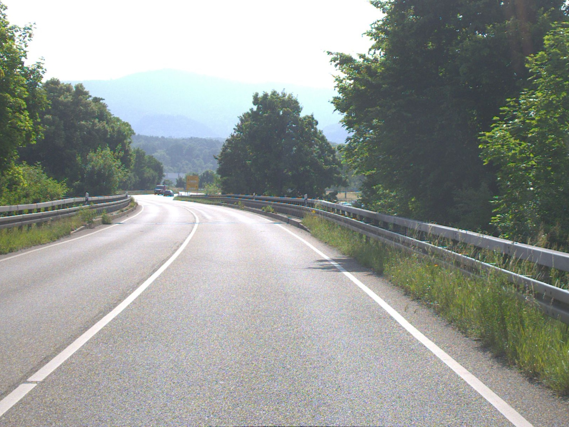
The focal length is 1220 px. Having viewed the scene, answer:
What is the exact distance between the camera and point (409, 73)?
2924 cm

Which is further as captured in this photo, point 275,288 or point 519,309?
point 275,288

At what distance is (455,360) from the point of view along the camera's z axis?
11.2 m

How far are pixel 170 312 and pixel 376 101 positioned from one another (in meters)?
14.9

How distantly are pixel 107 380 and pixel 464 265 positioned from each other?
7092 mm

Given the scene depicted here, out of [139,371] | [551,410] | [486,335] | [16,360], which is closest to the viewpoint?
[551,410]

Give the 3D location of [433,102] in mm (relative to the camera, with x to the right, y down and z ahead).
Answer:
(3517, -2597, 28704)

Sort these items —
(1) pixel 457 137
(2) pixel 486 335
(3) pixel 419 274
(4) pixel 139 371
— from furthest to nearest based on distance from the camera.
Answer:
1. (1) pixel 457 137
2. (3) pixel 419 274
3. (2) pixel 486 335
4. (4) pixel 139 371

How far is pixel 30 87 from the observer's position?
3579cm

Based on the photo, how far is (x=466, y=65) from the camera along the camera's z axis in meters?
28.2

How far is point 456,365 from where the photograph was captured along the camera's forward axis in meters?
10.9

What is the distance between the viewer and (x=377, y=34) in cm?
3115

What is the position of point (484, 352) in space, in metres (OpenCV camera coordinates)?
(1.95, 1.34, 11.84)

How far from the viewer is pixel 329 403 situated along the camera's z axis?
28.8 ft

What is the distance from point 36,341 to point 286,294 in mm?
6271

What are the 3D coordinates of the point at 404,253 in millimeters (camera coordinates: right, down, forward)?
(2207, 738, 22424)

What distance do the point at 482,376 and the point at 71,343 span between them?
413 centimetres

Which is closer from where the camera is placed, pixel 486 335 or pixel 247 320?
pixel 486 335

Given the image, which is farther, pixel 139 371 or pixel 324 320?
pixel 324 320

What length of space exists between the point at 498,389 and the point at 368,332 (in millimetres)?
3862

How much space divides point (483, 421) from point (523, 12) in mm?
21355

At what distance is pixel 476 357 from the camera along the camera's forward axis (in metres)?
11.5

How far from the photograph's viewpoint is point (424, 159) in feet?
95.6
